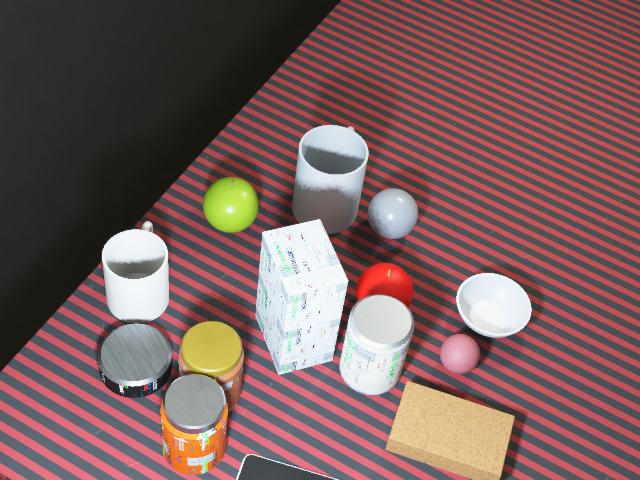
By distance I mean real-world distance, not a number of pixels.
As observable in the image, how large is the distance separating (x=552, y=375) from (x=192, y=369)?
0.451m

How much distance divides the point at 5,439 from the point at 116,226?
73.7 cm

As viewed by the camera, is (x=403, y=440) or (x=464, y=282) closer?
(x=403, y=440)

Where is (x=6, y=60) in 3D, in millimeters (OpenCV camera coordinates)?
(-401, -230, 1340)

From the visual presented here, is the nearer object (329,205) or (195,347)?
(195,347)

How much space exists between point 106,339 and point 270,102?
48.1 cm

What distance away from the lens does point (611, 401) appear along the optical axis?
1.271 meters

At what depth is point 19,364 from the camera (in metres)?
1.224

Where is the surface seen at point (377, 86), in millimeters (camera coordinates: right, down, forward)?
(86, -231, 1575)

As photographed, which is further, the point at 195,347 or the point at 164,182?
the point at 164,182

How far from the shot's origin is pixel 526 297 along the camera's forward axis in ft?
4.319

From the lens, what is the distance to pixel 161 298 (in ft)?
4.141

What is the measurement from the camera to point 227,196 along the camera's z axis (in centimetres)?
132.8

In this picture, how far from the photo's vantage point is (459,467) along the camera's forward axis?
1177mm

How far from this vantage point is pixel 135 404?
3.959 ft

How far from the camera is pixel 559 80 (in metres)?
1.623

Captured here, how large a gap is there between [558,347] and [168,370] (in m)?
0.485
